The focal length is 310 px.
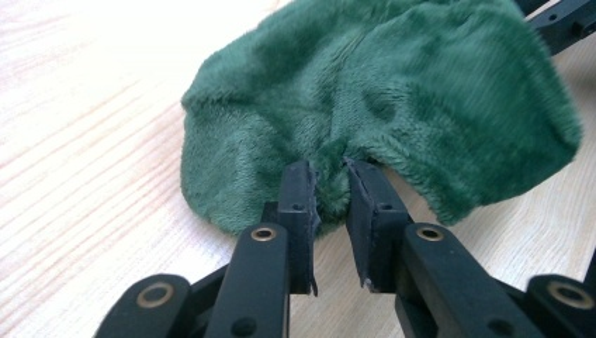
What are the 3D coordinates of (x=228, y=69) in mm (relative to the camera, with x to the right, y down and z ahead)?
(-31, -44, 135)

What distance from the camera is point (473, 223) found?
0.16 meters

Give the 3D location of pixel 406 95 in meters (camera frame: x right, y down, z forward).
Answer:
(0.042, -0.029, 0.118)

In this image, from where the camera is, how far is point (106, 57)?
0.20 m

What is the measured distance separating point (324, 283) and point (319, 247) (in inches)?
0.68

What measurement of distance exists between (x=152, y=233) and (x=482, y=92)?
15.6 centimetres

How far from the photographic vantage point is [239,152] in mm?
121

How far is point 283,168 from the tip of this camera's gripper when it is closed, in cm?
1.8

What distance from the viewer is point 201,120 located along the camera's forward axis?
0.13m

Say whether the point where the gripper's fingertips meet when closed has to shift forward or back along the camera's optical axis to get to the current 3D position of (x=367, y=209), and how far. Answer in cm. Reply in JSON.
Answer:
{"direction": "back", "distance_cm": 3.3}

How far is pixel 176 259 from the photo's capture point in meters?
0.14

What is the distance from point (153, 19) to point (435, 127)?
0.678 feet

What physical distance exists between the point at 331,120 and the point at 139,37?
16.0 cm

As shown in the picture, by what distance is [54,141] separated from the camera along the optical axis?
0.546ft

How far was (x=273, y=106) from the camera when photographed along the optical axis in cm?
13.5

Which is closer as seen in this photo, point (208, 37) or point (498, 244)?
point (498, 244)

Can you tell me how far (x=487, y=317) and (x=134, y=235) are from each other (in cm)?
14.7

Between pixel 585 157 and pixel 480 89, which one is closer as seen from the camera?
pixel 480 89

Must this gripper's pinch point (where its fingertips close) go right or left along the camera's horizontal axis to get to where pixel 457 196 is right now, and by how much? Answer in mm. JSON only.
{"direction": "right", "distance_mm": 45}

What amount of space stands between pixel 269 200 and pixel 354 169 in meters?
0.03

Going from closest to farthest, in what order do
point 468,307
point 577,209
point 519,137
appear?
1. point 468,307
2. point 519,137
3. point 577,209

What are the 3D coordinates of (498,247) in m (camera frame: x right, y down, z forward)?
(0.104, 0.040, 0.157)

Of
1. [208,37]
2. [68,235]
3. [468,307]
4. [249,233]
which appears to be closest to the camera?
[468,307]

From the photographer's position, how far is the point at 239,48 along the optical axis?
0.14 metres

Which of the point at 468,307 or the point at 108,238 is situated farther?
the point at 108,238

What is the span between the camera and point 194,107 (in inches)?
5.25

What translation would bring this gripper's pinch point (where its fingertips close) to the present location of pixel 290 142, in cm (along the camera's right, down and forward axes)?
(-1.3, -1.8, 0.5)
